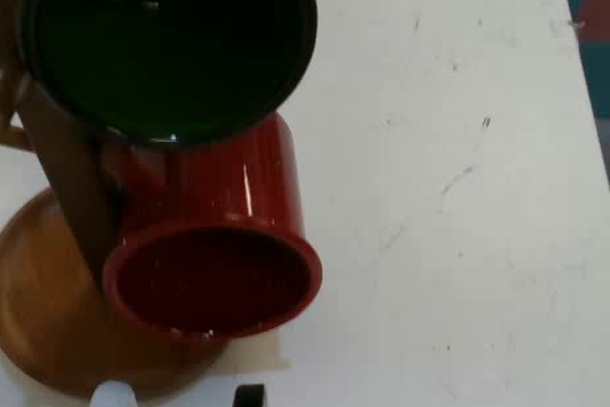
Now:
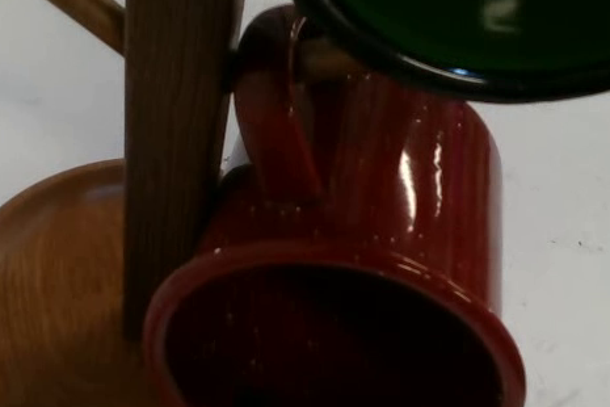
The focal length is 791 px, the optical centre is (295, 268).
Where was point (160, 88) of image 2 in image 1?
[60, 165]
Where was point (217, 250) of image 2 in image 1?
[124, 240]
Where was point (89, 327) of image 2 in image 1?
[79, 298]
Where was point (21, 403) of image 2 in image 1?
[56, 356]
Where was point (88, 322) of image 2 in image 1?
[77, 295]
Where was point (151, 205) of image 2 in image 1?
[83, 221]
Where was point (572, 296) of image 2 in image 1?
[390, 162]
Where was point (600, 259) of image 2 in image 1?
[404, 128]
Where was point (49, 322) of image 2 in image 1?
[53, 303]
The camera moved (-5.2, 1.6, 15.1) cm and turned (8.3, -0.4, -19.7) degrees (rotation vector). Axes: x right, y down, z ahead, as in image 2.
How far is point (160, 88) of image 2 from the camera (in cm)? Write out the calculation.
Match in image 1: (60, 165)
Lens distortion: small
Without the rotation = (60, 165) rotated by (-8.3, 0.4, 19.7) degrees = (98, 207)
Parallax in y = 207 - 88 = 119 px
Pixels from centre = 207 - 268 = -61 px
Depth = (focal length * move down - pixels from centre * move ahead) / parallax = (791 * 1.6 - (-61) * 15.1) / 119 = (1265.6 - (-921.1)) / 119 = 2186.7 / 119 = 18.4 cm
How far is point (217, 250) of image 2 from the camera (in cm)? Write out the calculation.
Match in image 1: (124, 240)
Lens distortion: small
Without the rotation = (124, 240) rotated by (-8.3, 0.4, 19.7) degrees = (130, 297)
Parallax in x = 130 - 217 = -87 px
Pixels from centre = 130 - 295 = -165 px
Depth = (focal length * move right - pixels from centre * move ahead) / parallax = (791 * (-5.2) - (-165) * 15.1) / (-87) = (-4113.2 - (-2491.5)) / (-87) = -1621.7 / (-87) = 18.6 cm
